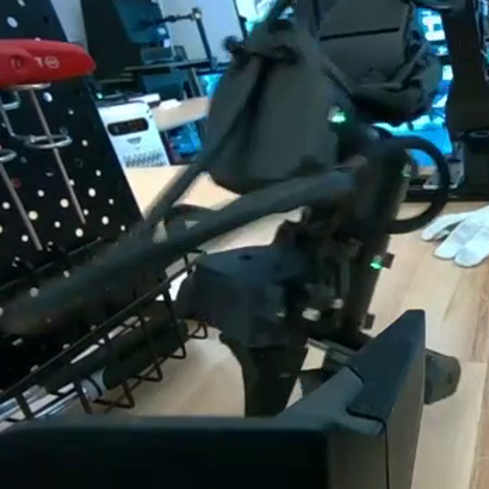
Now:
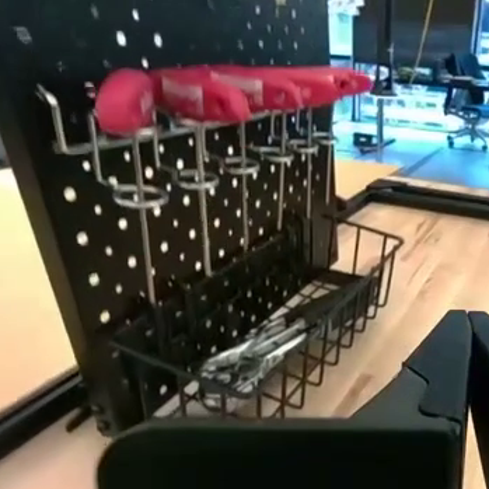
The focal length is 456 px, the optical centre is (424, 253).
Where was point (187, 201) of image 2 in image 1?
out of view
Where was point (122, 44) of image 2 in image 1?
out of view
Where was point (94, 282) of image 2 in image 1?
out of view
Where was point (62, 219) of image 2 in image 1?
out of view
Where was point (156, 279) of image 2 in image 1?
out of view
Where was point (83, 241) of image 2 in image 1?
out of view
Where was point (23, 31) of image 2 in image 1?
out of view
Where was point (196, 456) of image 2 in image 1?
on the gripper
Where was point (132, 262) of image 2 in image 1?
out of view
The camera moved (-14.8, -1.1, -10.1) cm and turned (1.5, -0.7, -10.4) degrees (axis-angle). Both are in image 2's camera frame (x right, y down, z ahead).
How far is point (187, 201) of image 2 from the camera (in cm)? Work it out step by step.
Match in image 1: out of view, so can't triangulate
Depth ≈ 31.6 cm
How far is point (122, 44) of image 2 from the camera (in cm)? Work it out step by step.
Match in image 1: out of view, so can't triangulate
Depth ≈ 25.2 cm
